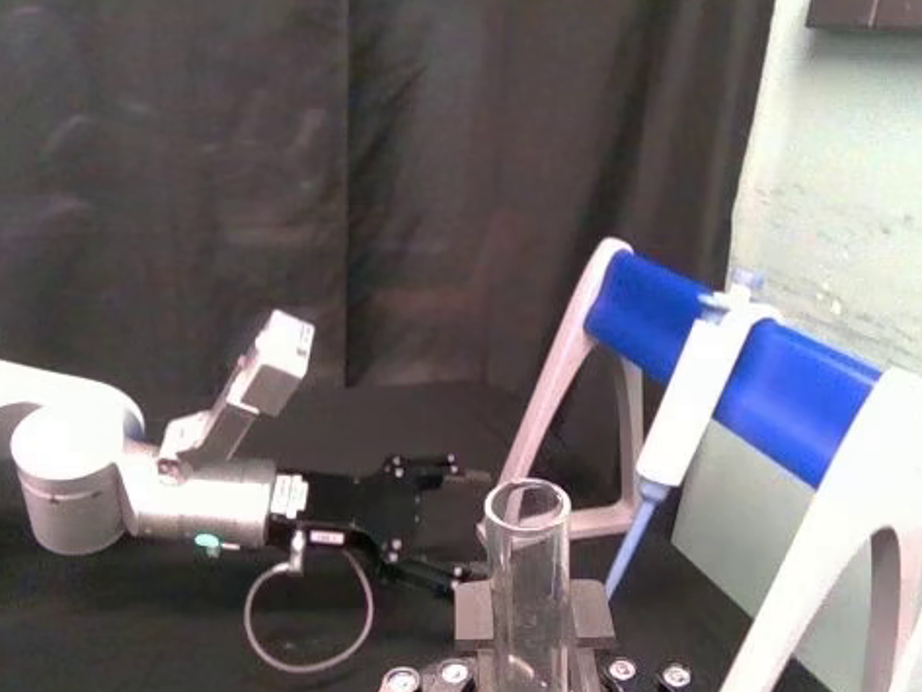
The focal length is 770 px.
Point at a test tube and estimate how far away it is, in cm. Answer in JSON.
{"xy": [527, 509], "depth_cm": 14.4}
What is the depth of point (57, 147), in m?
0.740
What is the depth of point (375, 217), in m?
0.894
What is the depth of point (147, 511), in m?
0.461
